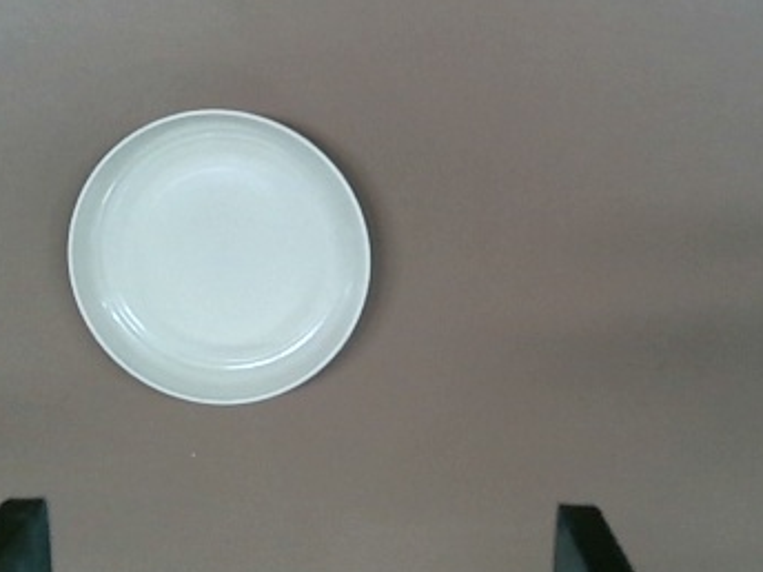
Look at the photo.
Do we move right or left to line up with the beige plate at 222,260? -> Left
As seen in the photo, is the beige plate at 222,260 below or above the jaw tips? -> Above
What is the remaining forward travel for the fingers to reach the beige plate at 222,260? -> 42.0 centimeters
